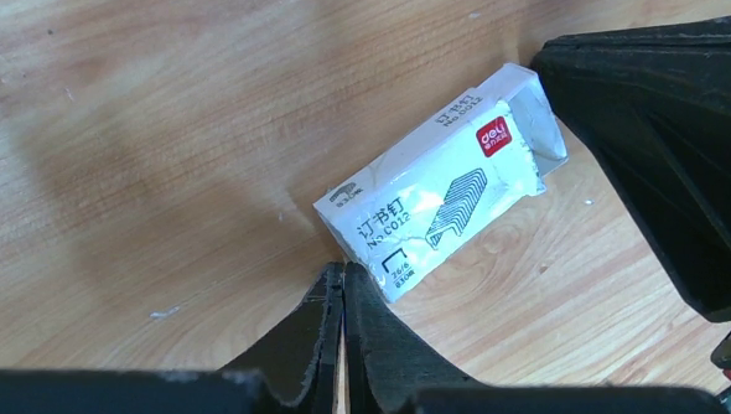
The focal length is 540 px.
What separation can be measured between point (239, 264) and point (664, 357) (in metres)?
0.211

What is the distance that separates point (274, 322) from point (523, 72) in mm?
95

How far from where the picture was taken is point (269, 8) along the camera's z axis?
0.120 metres

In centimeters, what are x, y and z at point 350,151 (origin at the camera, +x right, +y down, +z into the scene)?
(-0.4, -1.5, 14.2)

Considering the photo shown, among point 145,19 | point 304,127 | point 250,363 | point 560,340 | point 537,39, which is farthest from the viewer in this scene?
point 560,340

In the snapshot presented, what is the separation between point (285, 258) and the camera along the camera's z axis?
0.144 m

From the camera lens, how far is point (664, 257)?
0.136 m

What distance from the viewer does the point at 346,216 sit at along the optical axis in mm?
128

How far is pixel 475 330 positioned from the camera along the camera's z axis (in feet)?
0.613

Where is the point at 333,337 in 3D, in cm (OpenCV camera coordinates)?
(-0.6, 2.3, 9.6)

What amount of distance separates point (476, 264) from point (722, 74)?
9.1 cm

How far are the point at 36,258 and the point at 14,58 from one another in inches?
1.70

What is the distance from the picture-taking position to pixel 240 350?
14.7 cm

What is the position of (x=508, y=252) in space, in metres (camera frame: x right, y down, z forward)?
(0.048, 0.015, 0.181)

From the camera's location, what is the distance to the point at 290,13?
12.2cm

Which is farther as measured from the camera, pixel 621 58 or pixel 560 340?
pixel 560 340

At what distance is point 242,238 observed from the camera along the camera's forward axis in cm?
13.6

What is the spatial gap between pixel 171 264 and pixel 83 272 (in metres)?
0.020

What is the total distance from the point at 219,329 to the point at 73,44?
0.255 ft

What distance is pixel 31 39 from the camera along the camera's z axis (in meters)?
0.102

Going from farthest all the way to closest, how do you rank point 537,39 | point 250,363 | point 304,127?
point 537,39 > point 304,127 > point 250,363

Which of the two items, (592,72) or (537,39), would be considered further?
(537,39)

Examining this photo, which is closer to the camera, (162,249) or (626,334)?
(162,249)
